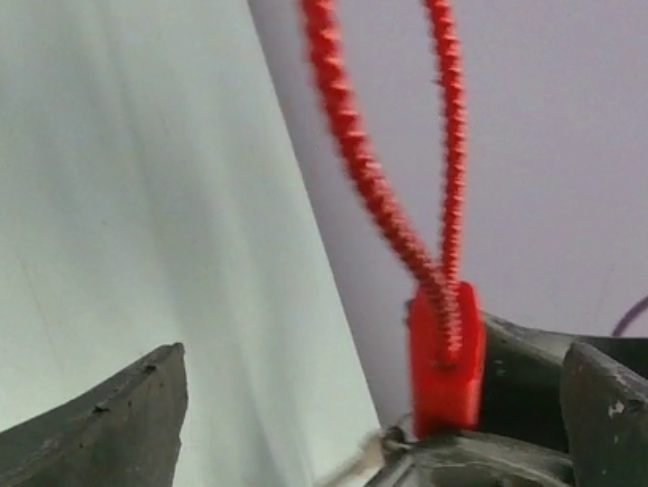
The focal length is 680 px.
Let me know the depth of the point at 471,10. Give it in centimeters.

78.8 cm

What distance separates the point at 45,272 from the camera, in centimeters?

43.8 cm

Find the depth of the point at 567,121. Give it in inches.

29.4 in

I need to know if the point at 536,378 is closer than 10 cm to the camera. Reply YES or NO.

NO

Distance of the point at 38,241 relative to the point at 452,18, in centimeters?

54.7 cm

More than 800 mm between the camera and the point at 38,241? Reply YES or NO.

NO

